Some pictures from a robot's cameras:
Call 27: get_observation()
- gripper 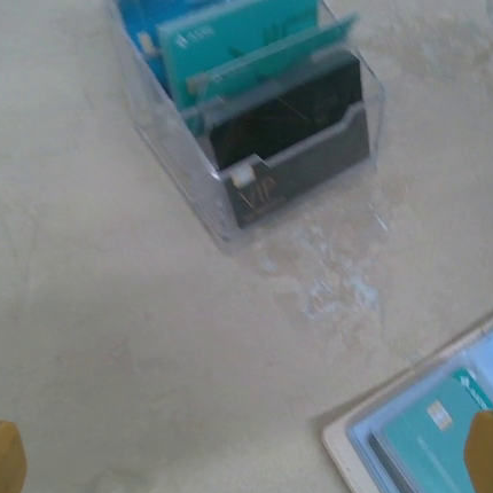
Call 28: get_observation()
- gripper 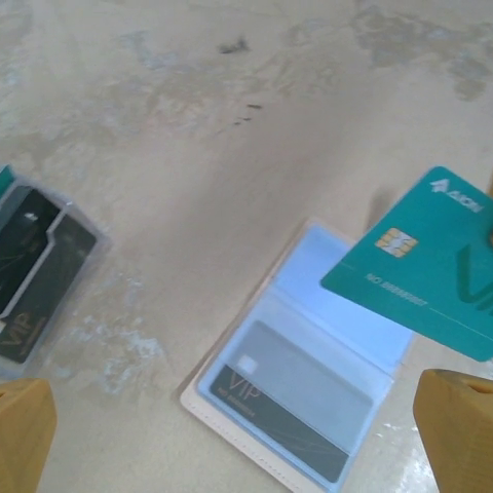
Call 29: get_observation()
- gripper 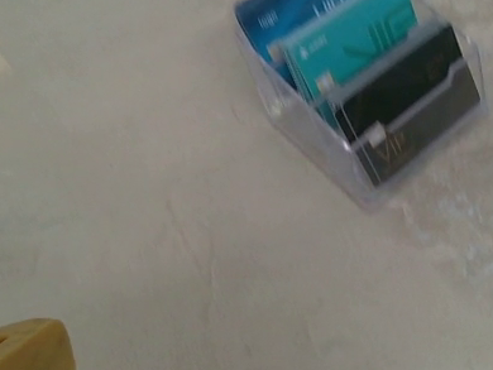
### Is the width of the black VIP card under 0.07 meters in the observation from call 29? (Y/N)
Y.

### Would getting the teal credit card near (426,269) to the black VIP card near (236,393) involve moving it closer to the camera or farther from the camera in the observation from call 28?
Farther.

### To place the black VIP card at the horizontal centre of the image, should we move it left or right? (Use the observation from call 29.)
Left.

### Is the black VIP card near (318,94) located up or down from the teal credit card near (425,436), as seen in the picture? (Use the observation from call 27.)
Up.

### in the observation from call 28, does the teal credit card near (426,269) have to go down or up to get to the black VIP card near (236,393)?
Down.

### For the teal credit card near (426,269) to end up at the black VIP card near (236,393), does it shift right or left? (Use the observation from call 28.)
Left.

